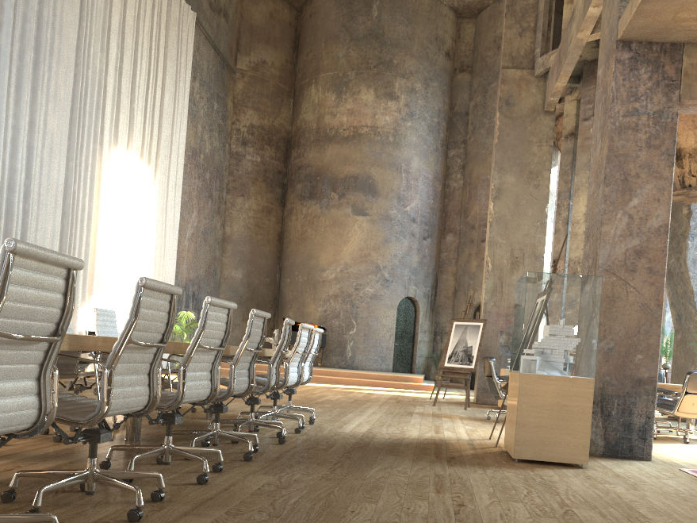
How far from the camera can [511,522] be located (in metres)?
3.28

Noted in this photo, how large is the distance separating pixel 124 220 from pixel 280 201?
28.5ft

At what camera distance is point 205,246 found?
19.7 metres

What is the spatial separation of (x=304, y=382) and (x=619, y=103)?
421 cm

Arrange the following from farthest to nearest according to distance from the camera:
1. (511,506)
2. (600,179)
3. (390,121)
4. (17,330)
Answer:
(390,121) → (600,179) → (511,506) → (17,330)

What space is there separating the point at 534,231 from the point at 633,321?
7.27m

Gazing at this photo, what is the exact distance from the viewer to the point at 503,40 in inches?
558

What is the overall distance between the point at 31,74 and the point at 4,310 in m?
10.3

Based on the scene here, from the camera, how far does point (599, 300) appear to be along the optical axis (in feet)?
170

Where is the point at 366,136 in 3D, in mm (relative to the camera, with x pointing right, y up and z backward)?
(537, 3583, -20876)

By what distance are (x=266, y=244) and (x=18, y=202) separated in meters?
11.4

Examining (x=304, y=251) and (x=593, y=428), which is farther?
(x=304, y=251)

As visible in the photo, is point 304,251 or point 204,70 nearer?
point 204,70

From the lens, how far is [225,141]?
69.2 ft

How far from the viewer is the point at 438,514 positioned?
11.0 ft

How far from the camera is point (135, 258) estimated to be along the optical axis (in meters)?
14.8

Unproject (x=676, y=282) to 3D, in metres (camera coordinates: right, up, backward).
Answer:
(6.24, -0.40, -13.18)

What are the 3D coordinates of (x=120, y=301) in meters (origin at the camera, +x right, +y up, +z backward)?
(-4.56, -0.82, -14.05)

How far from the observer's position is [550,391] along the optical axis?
5472 mm

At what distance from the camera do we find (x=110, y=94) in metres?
13.7

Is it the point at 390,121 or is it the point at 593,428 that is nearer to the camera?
the point at 593,428

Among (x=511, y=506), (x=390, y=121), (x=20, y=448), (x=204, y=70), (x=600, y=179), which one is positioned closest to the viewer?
(x=511, y=506)

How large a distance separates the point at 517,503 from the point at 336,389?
1116cm
